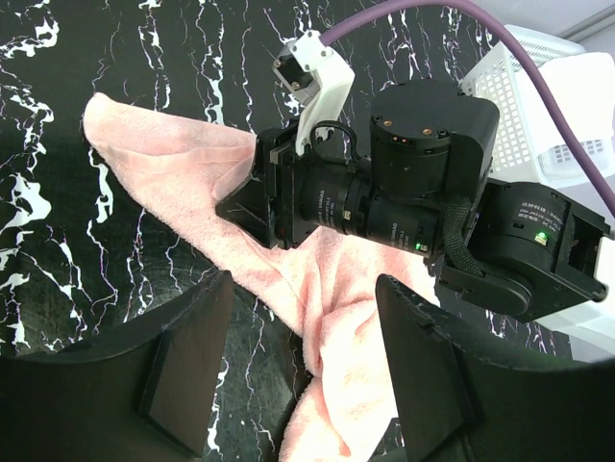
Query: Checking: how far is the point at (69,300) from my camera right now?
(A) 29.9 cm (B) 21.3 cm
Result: A
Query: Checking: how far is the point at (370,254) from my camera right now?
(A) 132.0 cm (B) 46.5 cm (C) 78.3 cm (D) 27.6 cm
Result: B
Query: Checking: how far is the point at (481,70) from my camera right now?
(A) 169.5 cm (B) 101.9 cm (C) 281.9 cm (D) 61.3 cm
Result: D
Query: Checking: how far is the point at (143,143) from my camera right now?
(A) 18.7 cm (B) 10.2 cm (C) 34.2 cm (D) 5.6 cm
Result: C
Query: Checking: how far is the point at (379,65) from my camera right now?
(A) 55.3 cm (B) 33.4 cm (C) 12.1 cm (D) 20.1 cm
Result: A
